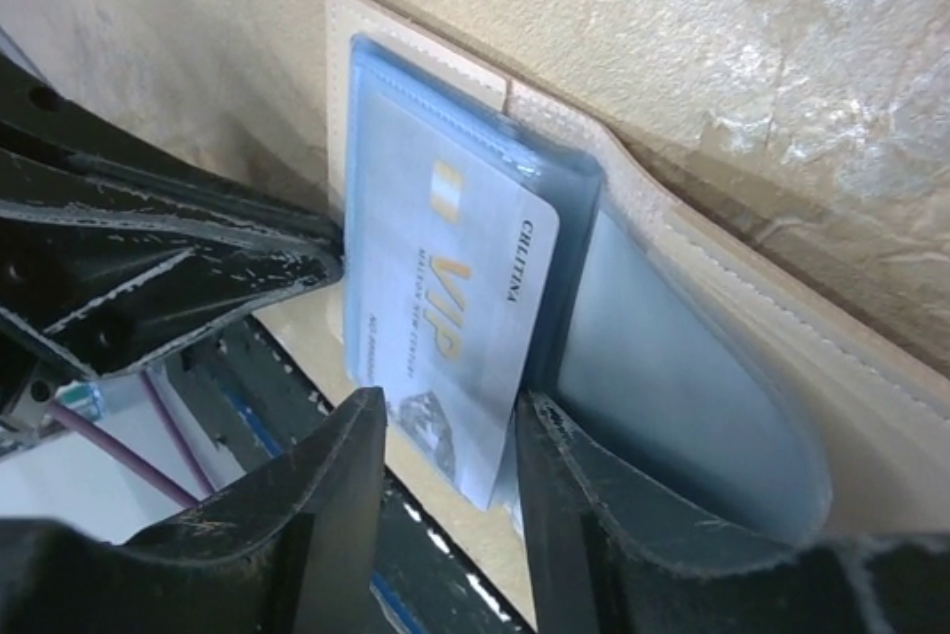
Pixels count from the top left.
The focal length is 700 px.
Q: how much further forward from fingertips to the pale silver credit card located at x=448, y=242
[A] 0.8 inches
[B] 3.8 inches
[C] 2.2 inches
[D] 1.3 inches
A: [A] 0.8 inches
